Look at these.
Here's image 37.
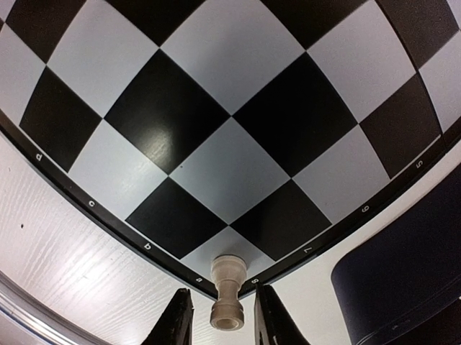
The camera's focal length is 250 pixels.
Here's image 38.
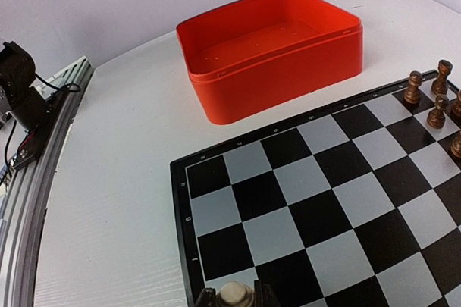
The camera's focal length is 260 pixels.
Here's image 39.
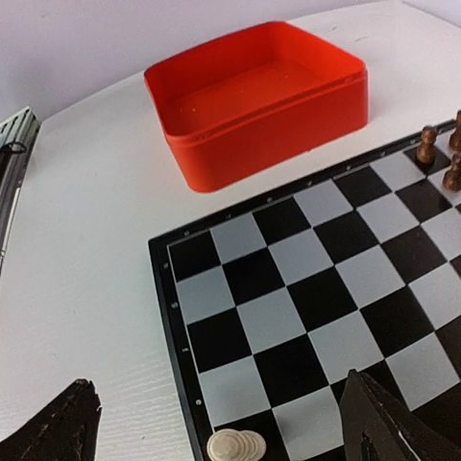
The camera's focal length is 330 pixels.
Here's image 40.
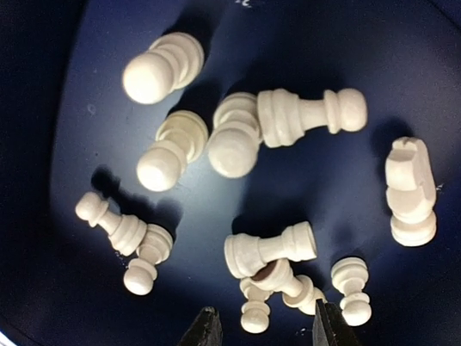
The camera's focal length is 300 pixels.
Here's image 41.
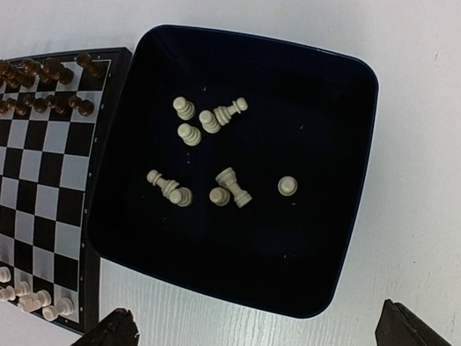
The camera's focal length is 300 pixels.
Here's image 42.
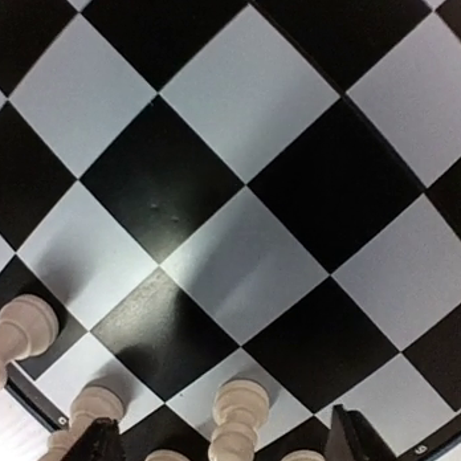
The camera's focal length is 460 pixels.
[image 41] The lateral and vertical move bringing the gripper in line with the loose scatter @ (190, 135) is 52 mm left and 11 mm up.
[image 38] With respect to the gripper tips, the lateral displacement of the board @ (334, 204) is 63 mm right.
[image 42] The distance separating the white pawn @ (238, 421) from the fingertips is 19 mm.
